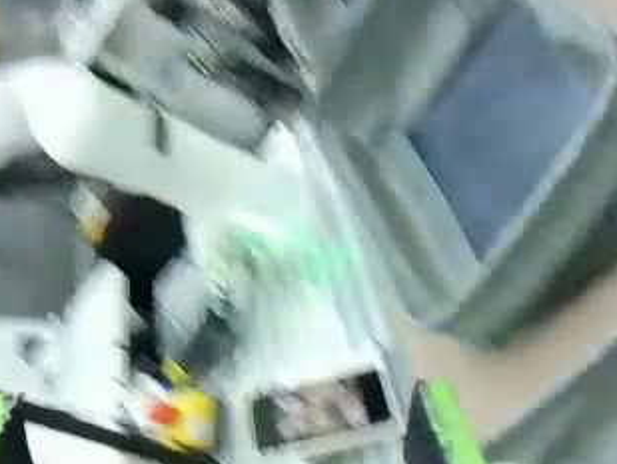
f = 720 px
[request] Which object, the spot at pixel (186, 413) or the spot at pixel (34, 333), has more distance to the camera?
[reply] The spot at pixel (34, 333) is more distant.
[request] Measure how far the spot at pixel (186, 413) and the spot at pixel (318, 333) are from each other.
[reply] Somewhere around 0.225 m.
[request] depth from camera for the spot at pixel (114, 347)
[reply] Around 1.114 m.
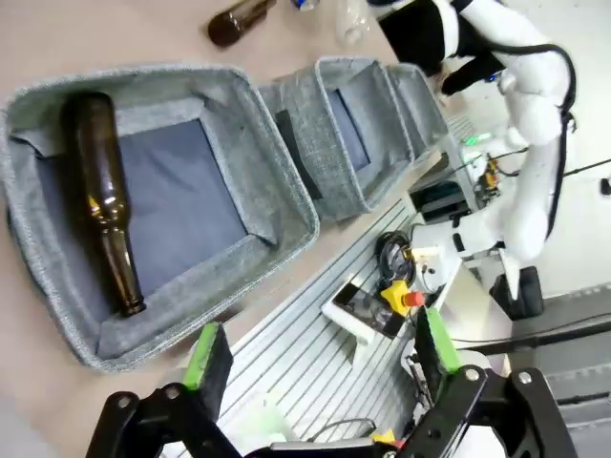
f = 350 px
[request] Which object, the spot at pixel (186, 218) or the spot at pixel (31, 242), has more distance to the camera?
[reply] The spot at pixel (186, 218) is more distant.
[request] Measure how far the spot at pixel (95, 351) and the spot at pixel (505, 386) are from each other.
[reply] Somewhere around 0.284 m.
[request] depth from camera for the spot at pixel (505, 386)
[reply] Around 0.085 m.
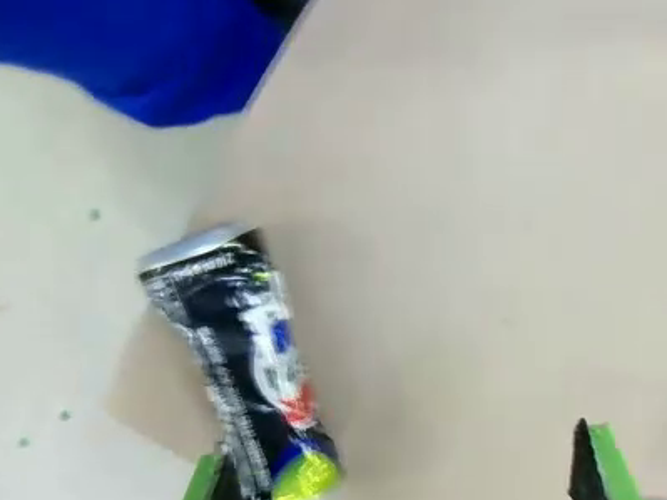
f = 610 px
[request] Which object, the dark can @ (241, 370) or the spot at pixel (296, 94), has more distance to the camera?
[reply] The spot at pixel (296, 94) is more distant.
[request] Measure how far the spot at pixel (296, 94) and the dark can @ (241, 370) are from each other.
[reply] Somewhere around 0.118 m.
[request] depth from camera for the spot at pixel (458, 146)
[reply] Around 0.256 m.
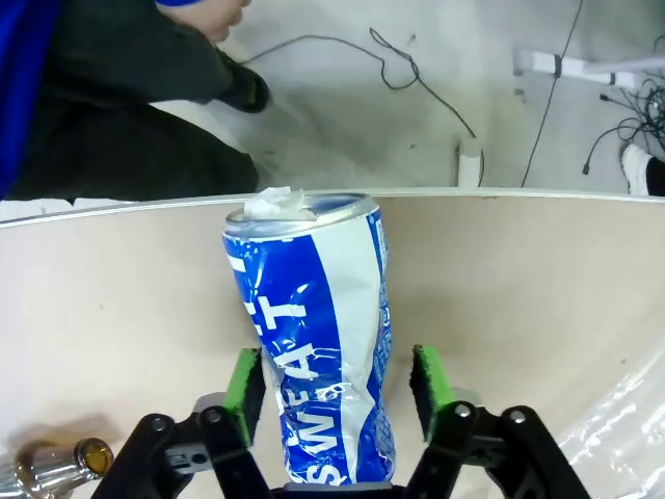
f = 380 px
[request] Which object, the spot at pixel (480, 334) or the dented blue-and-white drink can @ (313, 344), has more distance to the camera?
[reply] The spot at pixel (480, 334) is more distant.
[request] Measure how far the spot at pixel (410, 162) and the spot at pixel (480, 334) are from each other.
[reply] Somewhere around 0.818 m.
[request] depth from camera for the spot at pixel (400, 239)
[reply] Around 0.153 m.
